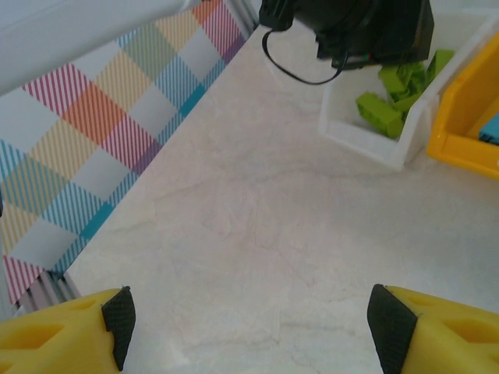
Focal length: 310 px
To be in line with the orange bin at 470,101, the fingertips should slide 222 millimetres to the right.
Measured left/right from the fingertips, the blue lego brick at 489,132 sits 230 millimetres to the right.
To point straight at the orange bin at 470,101, the robot's hand shifts in its camera picture up.
